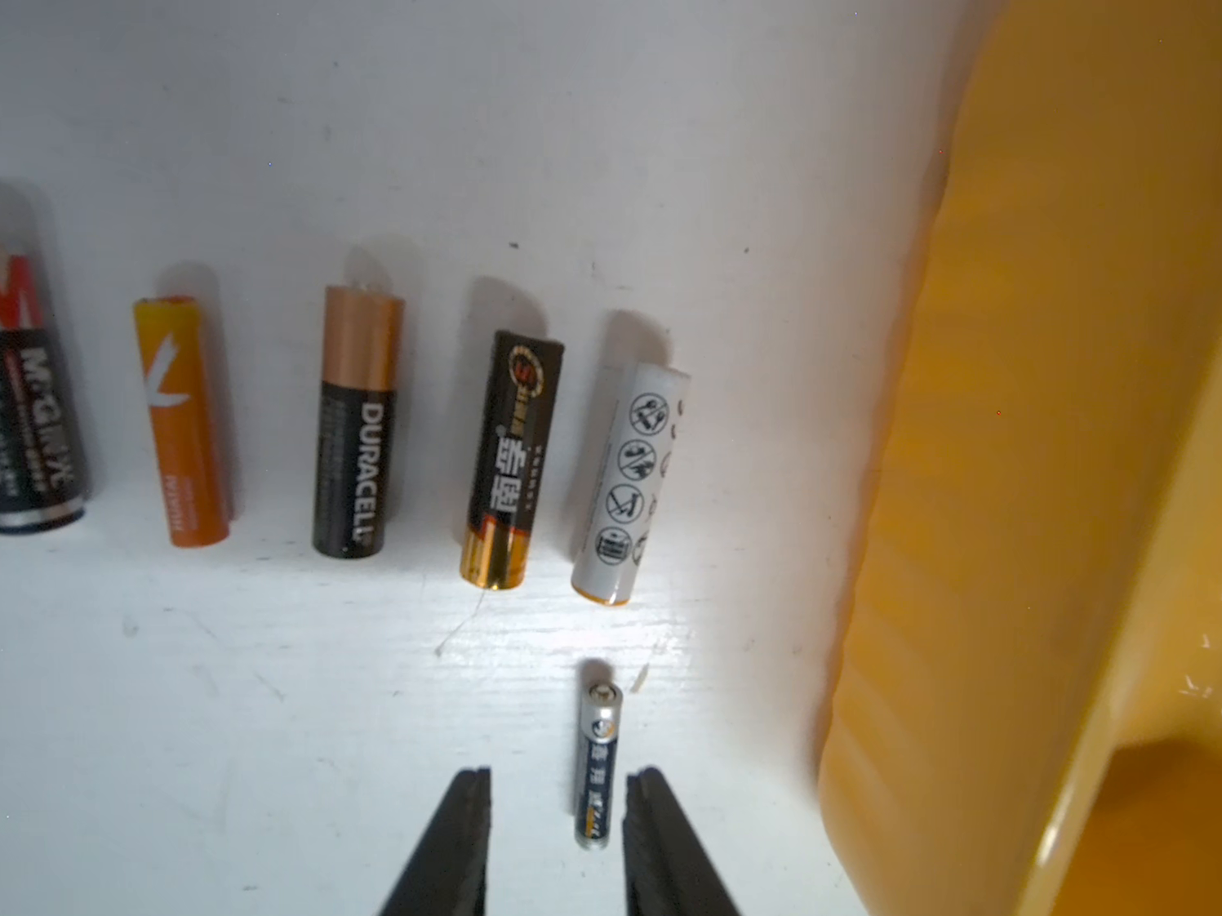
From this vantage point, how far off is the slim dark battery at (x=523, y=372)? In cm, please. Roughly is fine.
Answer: 10 cm.
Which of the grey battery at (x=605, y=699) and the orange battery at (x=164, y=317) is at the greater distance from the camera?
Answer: The grey battery.
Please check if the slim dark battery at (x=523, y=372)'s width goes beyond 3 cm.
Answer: No.
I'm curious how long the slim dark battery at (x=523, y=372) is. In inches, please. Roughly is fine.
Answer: 2 in.
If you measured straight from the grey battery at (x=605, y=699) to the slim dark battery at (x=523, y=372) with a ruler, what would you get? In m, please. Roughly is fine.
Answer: 0.08 m.
